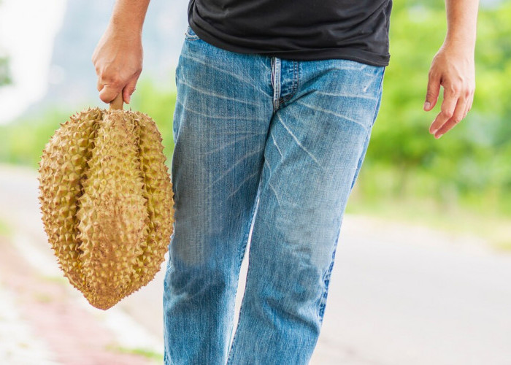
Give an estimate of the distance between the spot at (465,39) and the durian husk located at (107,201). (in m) roughly 0.69m
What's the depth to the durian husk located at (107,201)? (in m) roughly 1.59m
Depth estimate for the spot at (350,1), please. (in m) roughly 1.60m
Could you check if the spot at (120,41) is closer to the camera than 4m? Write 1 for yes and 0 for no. 1
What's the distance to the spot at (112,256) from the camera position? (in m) roughly 1.60m
